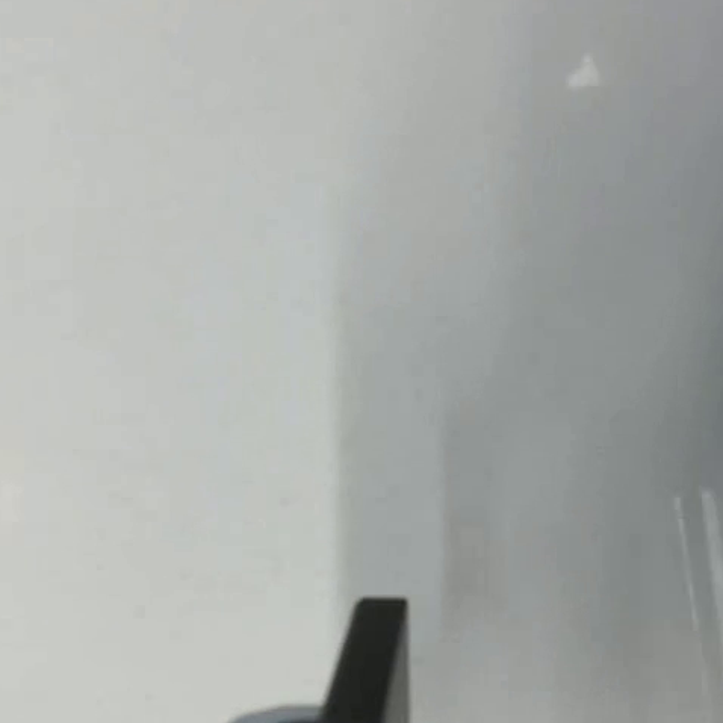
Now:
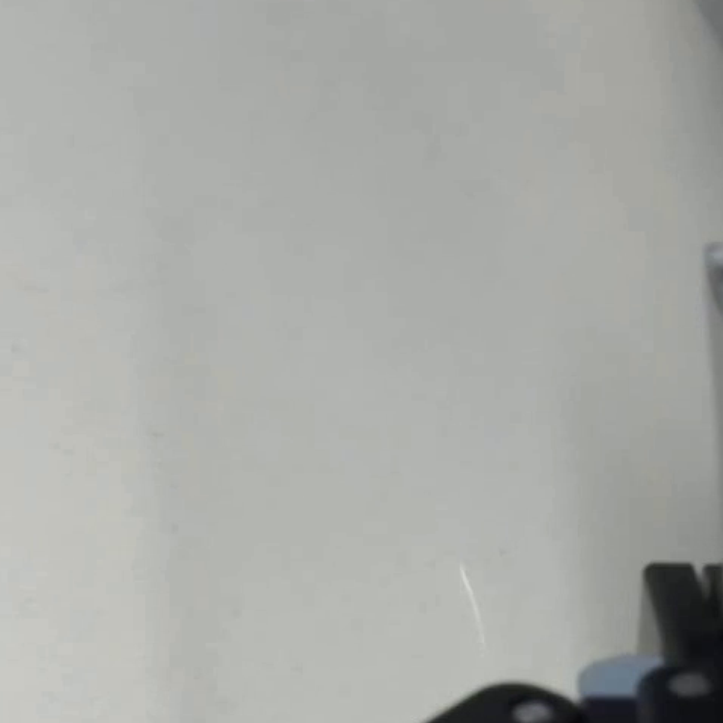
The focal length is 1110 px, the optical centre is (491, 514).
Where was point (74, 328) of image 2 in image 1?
[329, 548]
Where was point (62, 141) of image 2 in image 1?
[319, 311]
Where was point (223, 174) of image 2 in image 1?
[500, 356]
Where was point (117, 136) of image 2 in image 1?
[383, 305]
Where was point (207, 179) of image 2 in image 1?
[483, 361]
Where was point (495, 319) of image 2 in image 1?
out of view
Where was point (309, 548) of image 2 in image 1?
out of view
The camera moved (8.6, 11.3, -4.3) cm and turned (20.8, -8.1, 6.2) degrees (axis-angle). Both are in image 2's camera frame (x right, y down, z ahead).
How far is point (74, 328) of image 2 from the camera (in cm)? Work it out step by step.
Match in image 1: (329, 548)
Lens distortion: small
Corrected for the turn = (329, 548) rotated by (-20.8, 8.1, -6.2) degrees = (510, 983)
Parallax in y = 983 - 328 = 655 px
Pixels from centre = 983 - 514 = 469 px
Depth = (focal length × move down - pixels from centre × move ahead) / parallax = (1110 × 11.3 - 469 × (-4.3)) / 655 = (12543 - (-2016.7)) / 655 = 14559.7 / 655 = 22.2 cm
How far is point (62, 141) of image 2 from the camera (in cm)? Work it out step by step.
Match in image 1: (319, 311)
Lens distortion: small
Corrected for the turn = (319, 311) rotated by (-20.8, 8.1, -6.2) degrees = (480, 729)
Parallax in y = 729 - 141 = 588 px
Pixels from centre = 729 - 514 = 215 px
Depth = (focal length × move down - pixels from centre × move ahead) / parallax = (1110 × 11.3 - 215 × (-4.3)) / 588 = (12543 - (-924.5)) / 588 = 13467.5 / 588 = 22.9 cm
